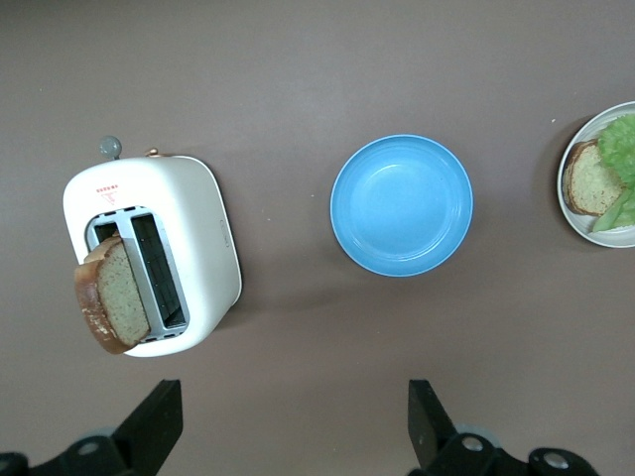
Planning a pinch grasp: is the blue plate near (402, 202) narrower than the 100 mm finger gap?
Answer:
nope
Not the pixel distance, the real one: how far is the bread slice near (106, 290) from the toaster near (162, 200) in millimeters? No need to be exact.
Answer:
approx. 104 mm
